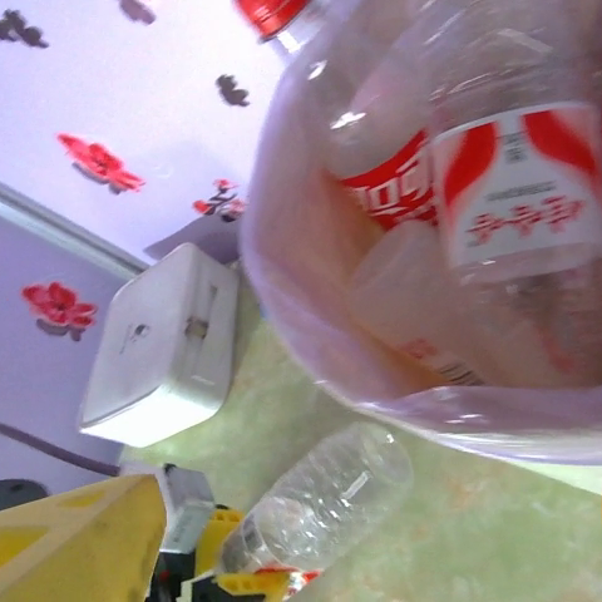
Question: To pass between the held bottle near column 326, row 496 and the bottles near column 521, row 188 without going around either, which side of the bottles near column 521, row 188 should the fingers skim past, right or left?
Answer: Left

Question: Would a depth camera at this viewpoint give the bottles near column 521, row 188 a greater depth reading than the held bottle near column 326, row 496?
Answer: No

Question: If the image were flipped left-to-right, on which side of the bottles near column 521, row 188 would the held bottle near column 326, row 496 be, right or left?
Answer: Right

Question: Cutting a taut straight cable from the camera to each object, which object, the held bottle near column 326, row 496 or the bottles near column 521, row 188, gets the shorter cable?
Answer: The bottles

